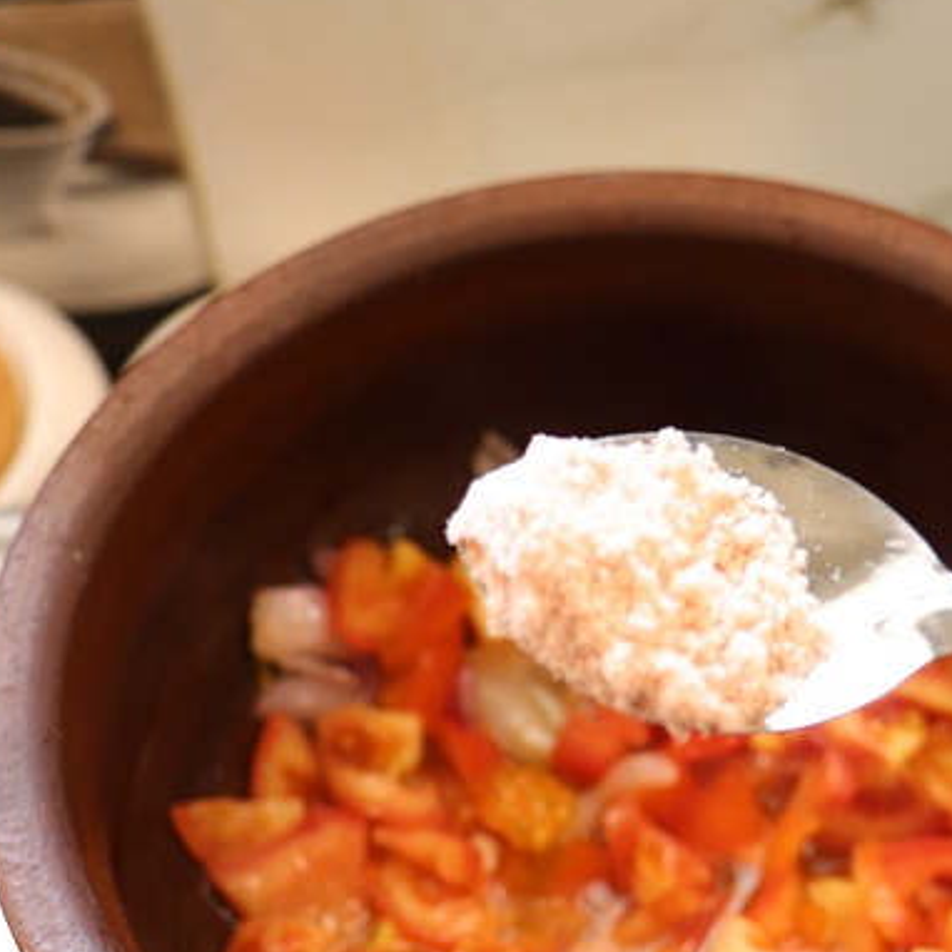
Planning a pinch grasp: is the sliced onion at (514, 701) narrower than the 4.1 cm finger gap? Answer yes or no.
Yes

